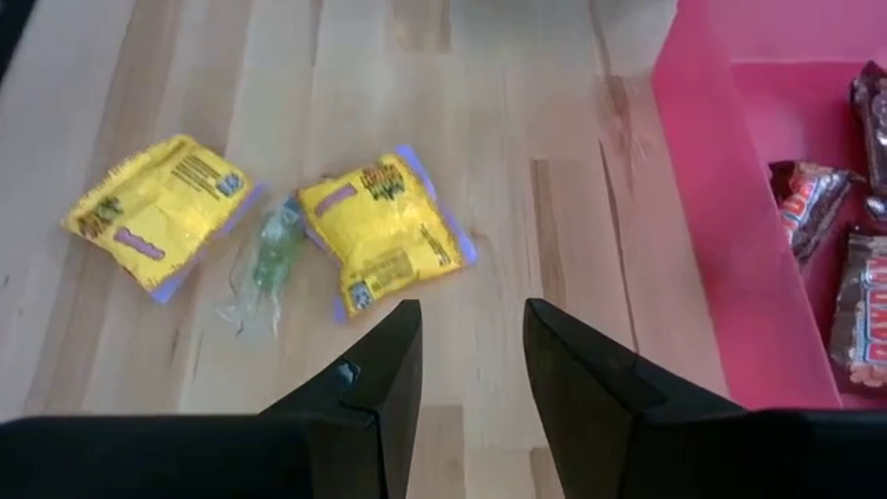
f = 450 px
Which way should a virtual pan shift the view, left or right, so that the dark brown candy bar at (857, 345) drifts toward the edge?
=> left
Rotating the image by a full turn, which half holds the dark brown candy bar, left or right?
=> right
